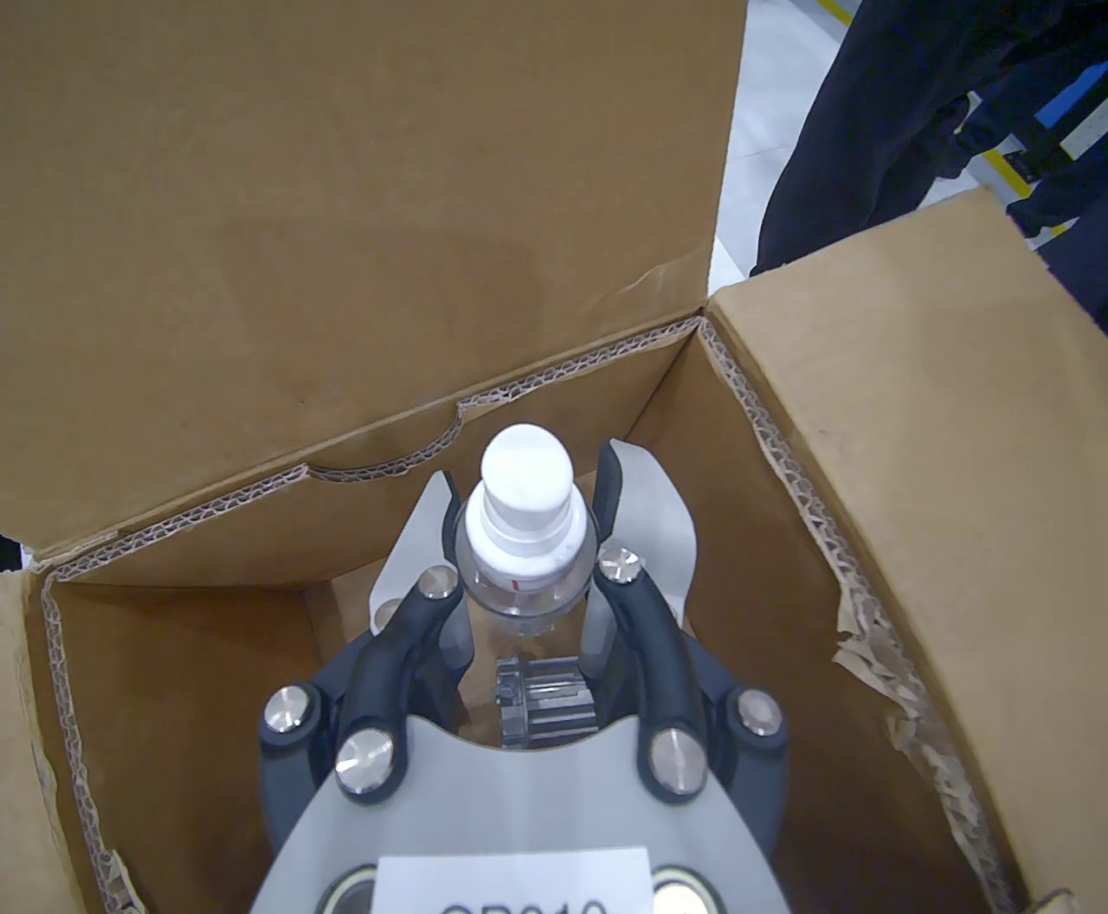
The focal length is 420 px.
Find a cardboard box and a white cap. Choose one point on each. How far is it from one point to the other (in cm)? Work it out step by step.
Cardboard box: pixel (301, 252), depth ≈ 8.7 cm
White cap: pixel (525, 512), depth ≈ 7.7 cm
Gap across the image ≈ 7.3 cm
Depth gap = 8.7 - 7.7 = 1.0 cm
Distance = √(gap across the image² + depth gap²) = √(7.3² + 1.0²) = 7.4 cm
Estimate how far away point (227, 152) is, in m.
0.068
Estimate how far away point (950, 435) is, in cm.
12.9
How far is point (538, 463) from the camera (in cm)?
8.0
